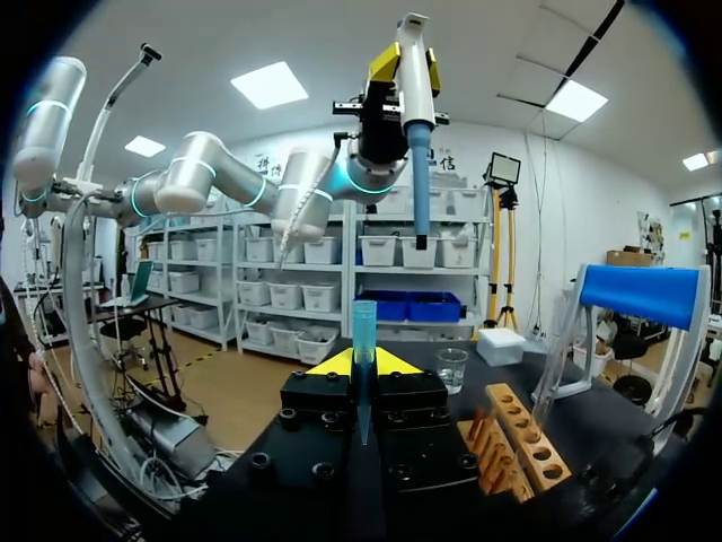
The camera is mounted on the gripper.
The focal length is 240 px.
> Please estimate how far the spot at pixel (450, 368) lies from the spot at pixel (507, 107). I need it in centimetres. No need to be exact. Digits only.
268
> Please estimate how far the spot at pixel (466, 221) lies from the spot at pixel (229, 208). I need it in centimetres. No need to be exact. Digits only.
231
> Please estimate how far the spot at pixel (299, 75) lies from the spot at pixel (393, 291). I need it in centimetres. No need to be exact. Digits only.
232
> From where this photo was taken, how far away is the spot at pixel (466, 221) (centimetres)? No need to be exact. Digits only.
175
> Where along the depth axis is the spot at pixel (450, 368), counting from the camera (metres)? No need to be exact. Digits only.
0.40
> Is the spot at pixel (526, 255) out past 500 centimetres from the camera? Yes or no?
No
